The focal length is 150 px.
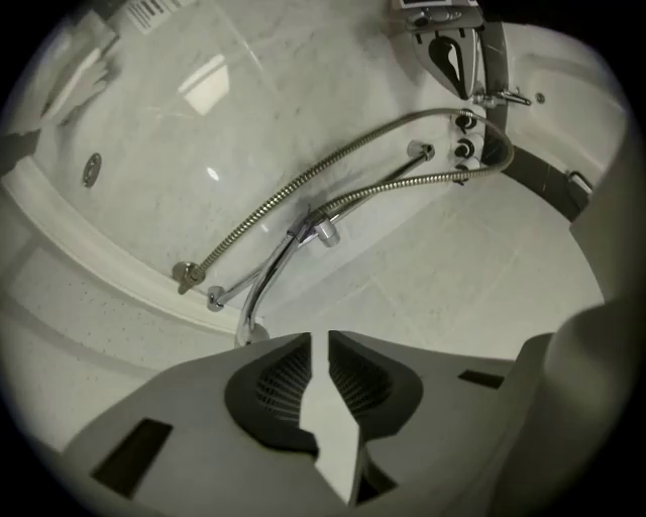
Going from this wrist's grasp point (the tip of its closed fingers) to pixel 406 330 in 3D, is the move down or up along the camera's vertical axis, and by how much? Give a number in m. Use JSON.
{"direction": "down", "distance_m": 0.131}

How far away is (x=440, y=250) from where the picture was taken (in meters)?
0.386

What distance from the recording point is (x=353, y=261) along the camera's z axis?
49.5 centimetres

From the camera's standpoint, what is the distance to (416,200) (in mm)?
428

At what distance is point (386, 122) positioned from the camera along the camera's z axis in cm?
23.5

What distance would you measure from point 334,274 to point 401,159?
37.9cm

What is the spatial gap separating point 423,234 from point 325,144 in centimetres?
40.3

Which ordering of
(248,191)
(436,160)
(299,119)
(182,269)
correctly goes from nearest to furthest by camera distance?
(299,119)
(248,191)
(182,269)
(436,160)

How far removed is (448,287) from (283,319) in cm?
50.2

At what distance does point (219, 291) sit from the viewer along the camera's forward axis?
34.0cm

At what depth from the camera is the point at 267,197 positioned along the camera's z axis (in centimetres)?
26.0

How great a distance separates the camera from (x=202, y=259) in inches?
11.12

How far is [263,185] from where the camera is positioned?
0.797ft

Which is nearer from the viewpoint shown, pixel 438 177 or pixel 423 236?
pixel 438 177

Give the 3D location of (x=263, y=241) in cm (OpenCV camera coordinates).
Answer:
(-12.0, -3.0, 32.1)

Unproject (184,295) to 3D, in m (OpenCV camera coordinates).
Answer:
(-0.325, 0.096, 0.292)

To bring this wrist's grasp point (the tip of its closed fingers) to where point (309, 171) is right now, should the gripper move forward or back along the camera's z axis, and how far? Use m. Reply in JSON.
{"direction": "forward", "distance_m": 0.127}

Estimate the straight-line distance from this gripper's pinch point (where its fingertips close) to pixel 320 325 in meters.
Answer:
0.347

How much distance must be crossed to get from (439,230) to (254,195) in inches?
20.90

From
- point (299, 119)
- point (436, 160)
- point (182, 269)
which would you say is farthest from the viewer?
point (436, 160)

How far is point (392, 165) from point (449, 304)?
0.370 metres

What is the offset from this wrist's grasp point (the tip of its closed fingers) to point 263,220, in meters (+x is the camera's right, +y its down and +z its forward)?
(-0.117, -0.122, 0.178)

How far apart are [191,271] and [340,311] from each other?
0.391m

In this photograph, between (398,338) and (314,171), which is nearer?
(314,171)

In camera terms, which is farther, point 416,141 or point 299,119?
point 416,141

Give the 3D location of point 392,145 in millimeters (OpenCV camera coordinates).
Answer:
(160, -241, 275)

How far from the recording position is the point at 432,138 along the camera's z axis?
0.953 ft
